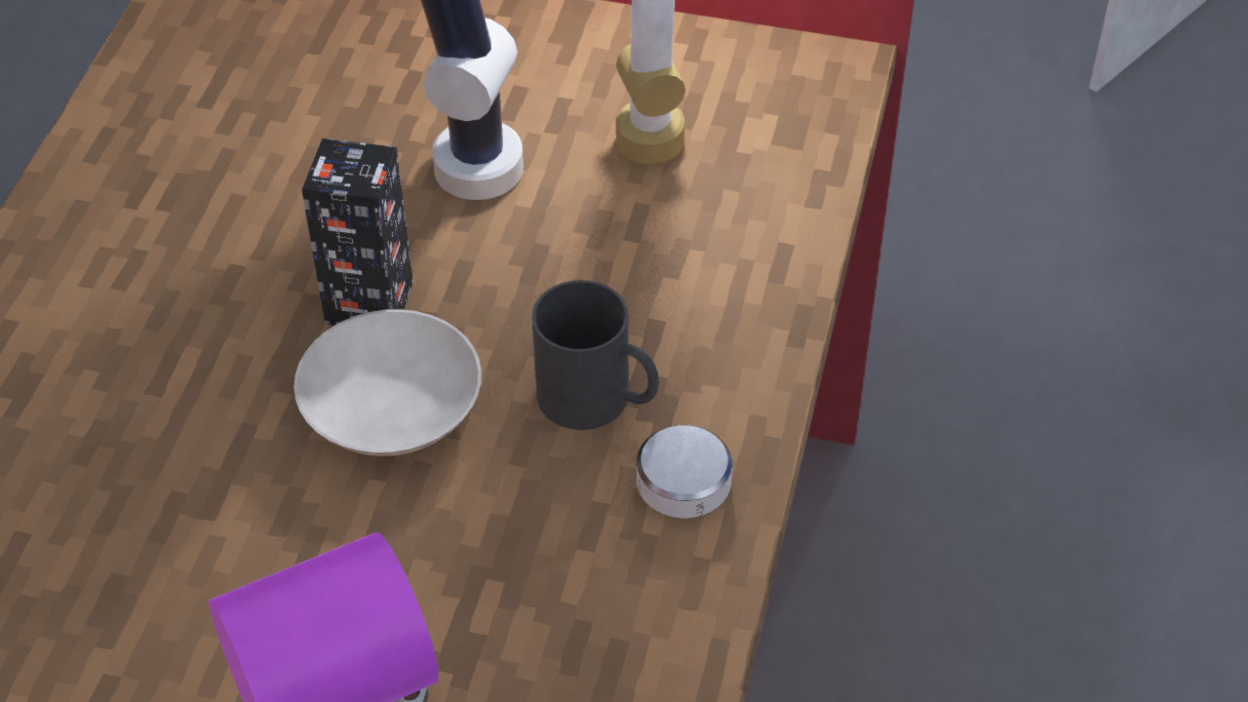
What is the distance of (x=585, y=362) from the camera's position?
1780mm

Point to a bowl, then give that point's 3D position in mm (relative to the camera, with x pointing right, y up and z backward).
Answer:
(387, 382), at (-221, -30, -1885)

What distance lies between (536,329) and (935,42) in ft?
5.482

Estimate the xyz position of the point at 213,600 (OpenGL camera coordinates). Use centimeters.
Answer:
(-21.8, -13.2, -106.8)

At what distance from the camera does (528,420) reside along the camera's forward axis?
1860 millimetres

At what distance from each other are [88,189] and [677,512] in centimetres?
72.9

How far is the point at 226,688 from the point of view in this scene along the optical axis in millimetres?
1673

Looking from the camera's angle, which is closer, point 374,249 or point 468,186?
point 374,249

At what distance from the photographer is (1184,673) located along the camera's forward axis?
2.494 meters

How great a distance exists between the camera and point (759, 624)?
67.46 inches

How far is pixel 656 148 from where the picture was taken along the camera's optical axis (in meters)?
2.061

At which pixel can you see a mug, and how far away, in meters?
(590, 372), 1.792 meters

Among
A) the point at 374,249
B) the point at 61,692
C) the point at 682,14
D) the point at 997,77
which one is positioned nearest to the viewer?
the point at 61,692

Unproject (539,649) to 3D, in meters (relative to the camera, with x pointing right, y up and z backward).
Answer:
(-0.071, -0.252, -1.697)

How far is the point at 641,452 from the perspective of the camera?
5.876 feet

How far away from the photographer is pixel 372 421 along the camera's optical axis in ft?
6.084

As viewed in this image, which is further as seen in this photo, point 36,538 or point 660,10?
point 660,10

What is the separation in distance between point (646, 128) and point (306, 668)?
3.620 ft

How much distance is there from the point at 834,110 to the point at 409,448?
0.640 meters
